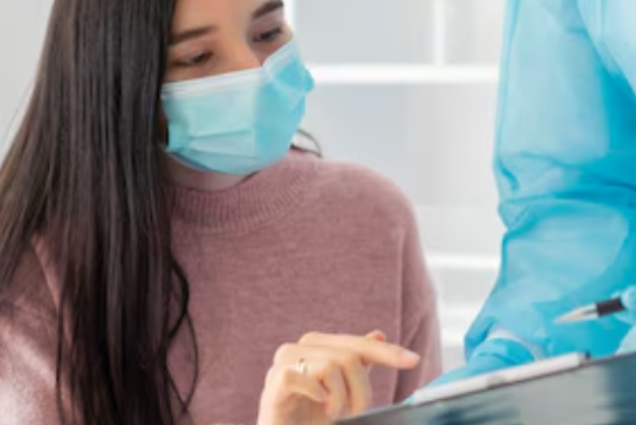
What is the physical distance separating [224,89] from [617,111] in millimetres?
430

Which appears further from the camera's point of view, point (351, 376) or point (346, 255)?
point (346, 255)

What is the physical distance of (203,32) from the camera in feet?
5.14

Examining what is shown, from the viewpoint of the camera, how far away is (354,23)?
2707mm

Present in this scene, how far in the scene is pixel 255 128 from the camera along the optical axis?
1.57 metres

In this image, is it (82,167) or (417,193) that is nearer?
(82,167)

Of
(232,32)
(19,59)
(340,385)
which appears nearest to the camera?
(340,385)

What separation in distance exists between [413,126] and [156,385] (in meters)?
1.36

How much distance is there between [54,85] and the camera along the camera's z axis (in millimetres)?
1622

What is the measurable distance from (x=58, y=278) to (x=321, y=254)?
0.26 metres

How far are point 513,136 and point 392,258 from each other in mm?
385

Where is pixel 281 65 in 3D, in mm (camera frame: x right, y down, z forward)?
(-35, -142, 1580)

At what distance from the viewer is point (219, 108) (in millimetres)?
1566

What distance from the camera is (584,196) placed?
4.28 ft

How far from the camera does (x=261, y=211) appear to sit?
166cm

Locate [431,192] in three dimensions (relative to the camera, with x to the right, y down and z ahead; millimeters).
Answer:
(198, -35, 2858)

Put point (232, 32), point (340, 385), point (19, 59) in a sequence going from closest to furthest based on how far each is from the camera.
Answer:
1. point (340, 385)
2. point (232, 32)
3. point (19, 59)

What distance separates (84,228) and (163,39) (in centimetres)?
20

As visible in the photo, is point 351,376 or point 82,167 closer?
point 351,376

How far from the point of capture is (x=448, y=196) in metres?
2.84

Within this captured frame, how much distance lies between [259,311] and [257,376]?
0.06m

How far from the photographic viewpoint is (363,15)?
2719 millimetres

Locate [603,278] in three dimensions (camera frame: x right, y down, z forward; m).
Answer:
(0.22, 0.05, 1.27)
